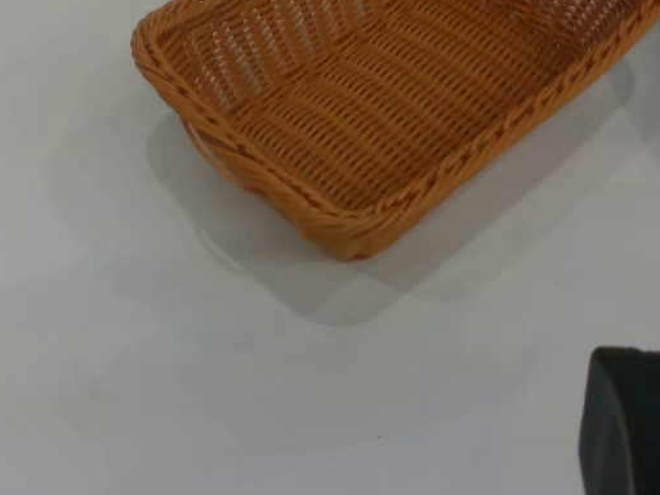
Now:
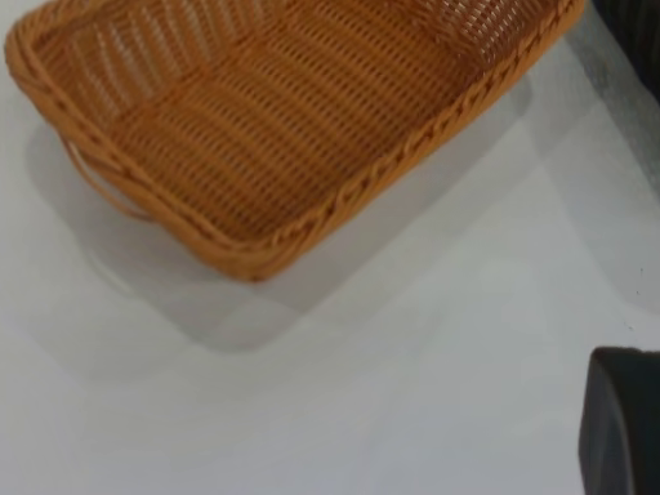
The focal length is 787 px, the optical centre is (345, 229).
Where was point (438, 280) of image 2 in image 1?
[539, 261]
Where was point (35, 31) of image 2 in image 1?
[158, 28]
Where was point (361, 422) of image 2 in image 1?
[462, 394]
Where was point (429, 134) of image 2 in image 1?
[529, 111]
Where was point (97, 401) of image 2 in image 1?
[211, 368]
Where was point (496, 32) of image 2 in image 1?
[596, 21]
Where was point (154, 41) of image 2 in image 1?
[263, 39]
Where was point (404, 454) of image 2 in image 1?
[505, 426]
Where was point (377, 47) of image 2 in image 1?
[475, 40]
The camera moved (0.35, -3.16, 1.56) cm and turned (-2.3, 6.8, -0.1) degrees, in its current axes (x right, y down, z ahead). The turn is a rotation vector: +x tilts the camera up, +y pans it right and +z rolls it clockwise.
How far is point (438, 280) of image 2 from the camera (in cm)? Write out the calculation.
Same point in image 1: (539, 261)
Lens distortion: small
With the camera's turn undone = (539, 261) rotated by (2.3, -6.8, 0.1) degrees = (442, 229)
Parallax in y = 229 - 280 = -51 px
Pixels from centre = 229 - 229 = 0 px
Depth = (focal length * move down - pixels from centre * move ahead) / parallax = (787 * (-3.16) - 0 * 1.56) / (-51) = (-2486.92 - 0) / (-51) = -2486.92 / (-51) = 48.8 cm
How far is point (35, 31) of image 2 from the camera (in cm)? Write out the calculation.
Same point in image 1: (158, 28)
Lens distortion: small
With the camera's turn undone = (158, 28) rotated by (2.3, -6.8, 0.1) degrees = (54, -15)
Parallax in y = -15 - 31 = -46 px
Pixels from centre = -15 - 229 = -244 px
Depth = (focal length * move down - pixels from centre * move ahead) / parallax = (787 * (-3.16) - (-244) * 1.56) / (-46) = (-2486.92 - (-380.64)) / (-46) = -2106.28 / (-46) = 45.8 cm
